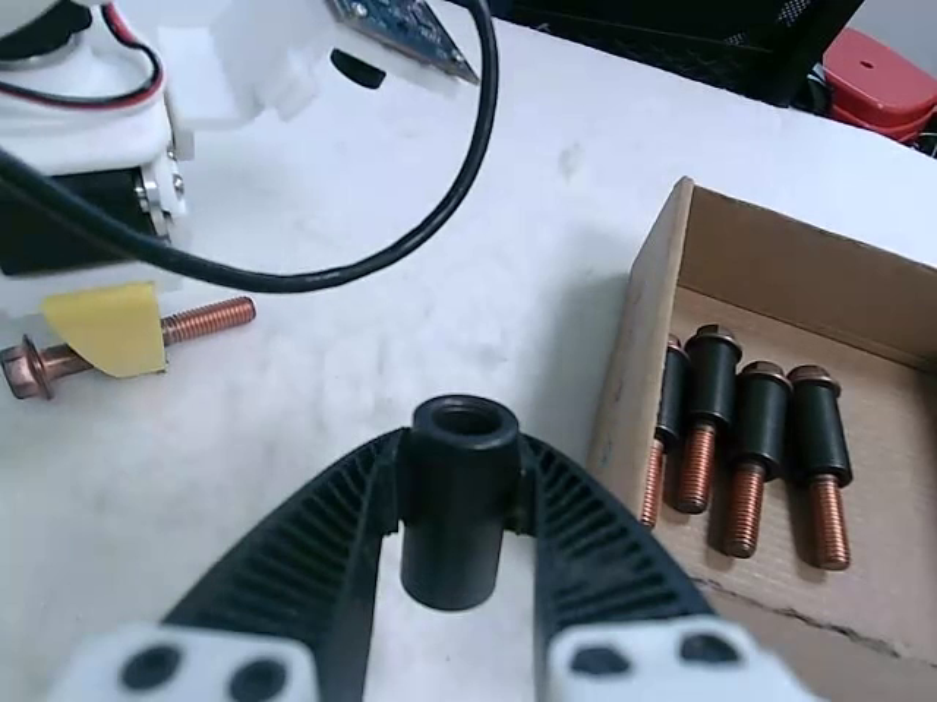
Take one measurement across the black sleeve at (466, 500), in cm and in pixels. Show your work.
Real span ≈ 4.2 cm
Edge pixels: (466, 395), (466, 609)
Apparent span = 609 − 395 = 214 px
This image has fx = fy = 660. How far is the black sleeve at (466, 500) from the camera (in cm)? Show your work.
Depth = focal length × real span ÷ apparent span = 660 × 4.2 ÷ 214 = 13.0 cm
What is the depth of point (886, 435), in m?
0.257
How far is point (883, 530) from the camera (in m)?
0.229
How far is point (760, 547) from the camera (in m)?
0.215
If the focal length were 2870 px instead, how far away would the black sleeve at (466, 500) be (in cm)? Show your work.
Depth = focal length × real span ÷ apparent span = 2870 × 4.2 ÷ 214 = 56.3 cm
